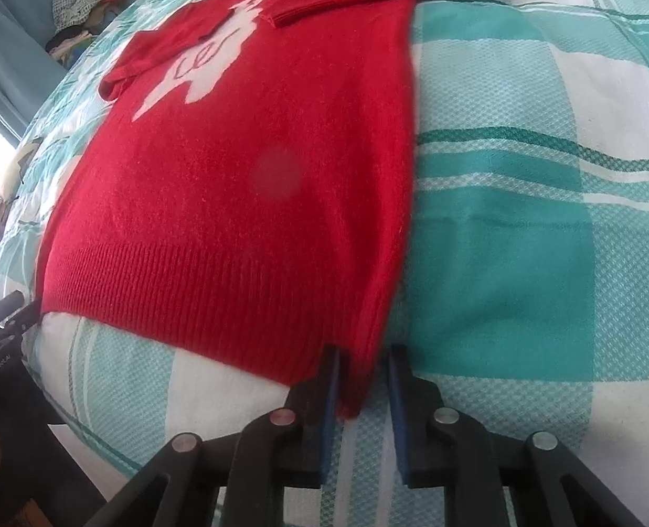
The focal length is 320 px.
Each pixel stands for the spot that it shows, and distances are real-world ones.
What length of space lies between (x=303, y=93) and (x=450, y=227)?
0.11m

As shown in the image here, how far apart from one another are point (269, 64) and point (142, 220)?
122 mm

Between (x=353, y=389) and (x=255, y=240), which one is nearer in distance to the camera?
(x=353, y=389)

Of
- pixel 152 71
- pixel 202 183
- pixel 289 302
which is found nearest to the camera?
pixel 289 302

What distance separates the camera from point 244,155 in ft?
0.49

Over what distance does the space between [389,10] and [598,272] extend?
0.664 ft

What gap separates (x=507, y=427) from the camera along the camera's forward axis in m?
0.08

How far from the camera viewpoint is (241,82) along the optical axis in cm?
17.9

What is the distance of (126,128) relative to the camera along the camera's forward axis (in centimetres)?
23.2

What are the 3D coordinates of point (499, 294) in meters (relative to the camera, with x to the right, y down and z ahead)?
(0.056, 0.010, 0.092)

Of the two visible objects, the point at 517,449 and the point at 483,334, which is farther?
the point at 483,334

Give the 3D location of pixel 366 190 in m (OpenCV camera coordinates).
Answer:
(0.016, -0.028, 0.120)

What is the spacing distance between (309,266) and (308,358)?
0.109 ft

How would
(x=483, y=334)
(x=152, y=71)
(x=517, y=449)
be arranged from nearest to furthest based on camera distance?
(x=517, y=449) < (x=483, y=334) < (x=152, y=71)

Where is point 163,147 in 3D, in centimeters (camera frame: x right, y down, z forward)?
(-10.6, -7.5, 18.2)

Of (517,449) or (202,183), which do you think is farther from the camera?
(202,183)

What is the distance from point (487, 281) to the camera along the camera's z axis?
0.10 meters

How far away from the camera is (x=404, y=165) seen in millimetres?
116

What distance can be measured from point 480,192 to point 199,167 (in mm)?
136

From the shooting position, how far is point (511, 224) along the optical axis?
3.79 inches

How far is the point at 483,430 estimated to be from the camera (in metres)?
0.07

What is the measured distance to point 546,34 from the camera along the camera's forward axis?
12.0 cm

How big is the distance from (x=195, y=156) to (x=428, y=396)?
0.16 meters
